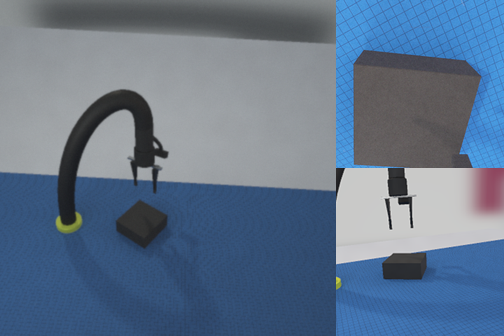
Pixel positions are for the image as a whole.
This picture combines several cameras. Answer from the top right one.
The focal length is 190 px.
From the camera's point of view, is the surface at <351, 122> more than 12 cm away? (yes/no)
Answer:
Yes
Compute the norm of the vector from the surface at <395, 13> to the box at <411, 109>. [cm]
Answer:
Just about 11.1 cm.
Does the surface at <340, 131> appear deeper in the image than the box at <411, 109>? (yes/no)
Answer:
Yes
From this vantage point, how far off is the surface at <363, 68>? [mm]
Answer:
Around 187 mm.
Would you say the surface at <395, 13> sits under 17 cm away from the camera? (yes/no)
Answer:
No
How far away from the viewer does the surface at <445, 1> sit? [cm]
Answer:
The surface at <445, 1> sits about 22.2 cm away.
